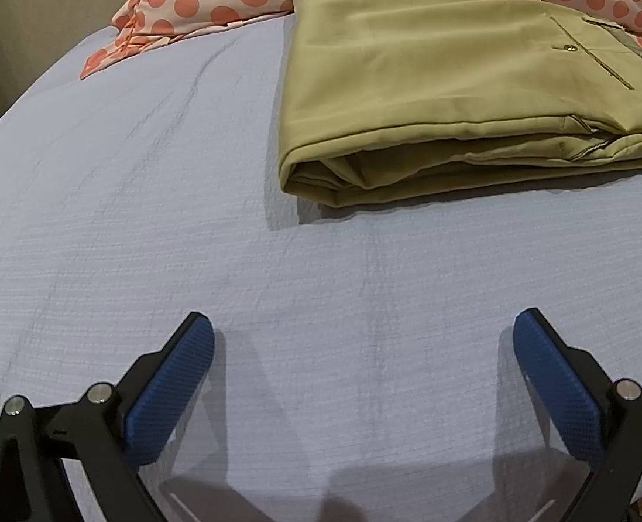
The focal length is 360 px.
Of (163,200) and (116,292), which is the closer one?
(116,292)

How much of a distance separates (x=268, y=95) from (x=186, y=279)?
0.433ft

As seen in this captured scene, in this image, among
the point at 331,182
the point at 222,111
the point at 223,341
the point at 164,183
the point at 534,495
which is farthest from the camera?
the point at 222,111

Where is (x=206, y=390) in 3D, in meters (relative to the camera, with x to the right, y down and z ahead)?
(-0.038, 0.043, 0.109)

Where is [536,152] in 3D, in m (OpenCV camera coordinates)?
(0.092, -0.045, 0.129)

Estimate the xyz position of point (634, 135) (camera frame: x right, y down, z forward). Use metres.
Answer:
(0.167, -0.063, 0.129)

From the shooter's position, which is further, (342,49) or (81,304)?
(342,49)

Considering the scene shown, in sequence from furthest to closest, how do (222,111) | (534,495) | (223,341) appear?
(222,111), (223,341), (534,495)

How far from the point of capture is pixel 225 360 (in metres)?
0.114

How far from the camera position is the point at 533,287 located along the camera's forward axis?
11.4 centimetres

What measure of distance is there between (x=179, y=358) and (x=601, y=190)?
0.633ft

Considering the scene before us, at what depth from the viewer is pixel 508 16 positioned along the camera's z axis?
0.211 metres

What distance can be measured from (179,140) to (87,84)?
0.205 metres

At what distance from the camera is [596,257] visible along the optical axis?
0.116 metres

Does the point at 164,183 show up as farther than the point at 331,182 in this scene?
Yes

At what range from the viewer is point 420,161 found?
134 mm

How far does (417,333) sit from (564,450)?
2.57 inches

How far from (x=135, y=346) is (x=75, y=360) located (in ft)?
0.101

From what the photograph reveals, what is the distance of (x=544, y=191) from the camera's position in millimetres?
141

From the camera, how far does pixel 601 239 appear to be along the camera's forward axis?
120 mm

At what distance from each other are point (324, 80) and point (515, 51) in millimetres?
143

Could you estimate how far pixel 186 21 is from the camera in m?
0.291

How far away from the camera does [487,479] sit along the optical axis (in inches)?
3.28
